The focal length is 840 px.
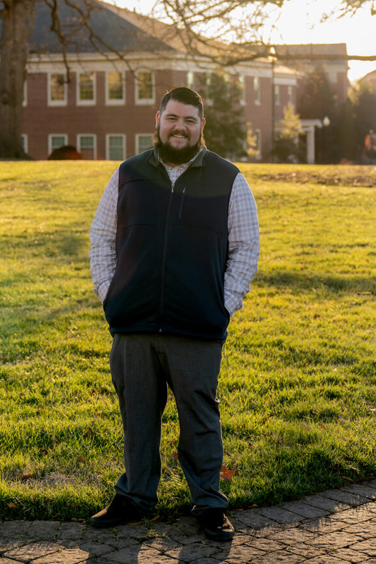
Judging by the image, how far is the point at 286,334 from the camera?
807 centimetres

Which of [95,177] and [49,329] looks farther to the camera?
[95,177]

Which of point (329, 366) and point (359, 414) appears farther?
point (329, 366)

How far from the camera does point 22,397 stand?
6.27 meters

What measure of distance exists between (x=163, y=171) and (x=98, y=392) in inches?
107

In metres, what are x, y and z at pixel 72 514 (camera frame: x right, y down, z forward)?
(-0.61, 1.22, 4.48)

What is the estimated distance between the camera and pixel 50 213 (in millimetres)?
16019

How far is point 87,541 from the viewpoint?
13.6 ft

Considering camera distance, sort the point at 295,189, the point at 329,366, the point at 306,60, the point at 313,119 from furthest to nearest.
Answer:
the point at 313,119 > the point at 306,60 > the point at 295,189 > the point at 329,366

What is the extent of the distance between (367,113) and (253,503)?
256 feet

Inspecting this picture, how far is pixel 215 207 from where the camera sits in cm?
413

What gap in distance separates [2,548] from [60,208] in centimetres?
1298

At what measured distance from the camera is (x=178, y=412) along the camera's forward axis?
4231mm

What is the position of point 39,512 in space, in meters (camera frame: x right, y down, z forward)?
(-0.78, 1.22, 4.49)

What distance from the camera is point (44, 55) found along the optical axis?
4944 cm

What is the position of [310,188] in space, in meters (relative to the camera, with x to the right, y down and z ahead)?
(2.86, -2.17, 19.58)

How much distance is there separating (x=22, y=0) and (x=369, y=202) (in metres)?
15.0

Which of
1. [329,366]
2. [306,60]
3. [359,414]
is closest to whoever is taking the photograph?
[359,414]

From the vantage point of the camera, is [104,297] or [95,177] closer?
[104,297]

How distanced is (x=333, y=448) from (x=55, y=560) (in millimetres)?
2073

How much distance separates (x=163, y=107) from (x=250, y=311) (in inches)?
199

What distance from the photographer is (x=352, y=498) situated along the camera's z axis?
15.5ft

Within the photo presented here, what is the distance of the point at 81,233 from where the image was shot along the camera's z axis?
13857 millimetres
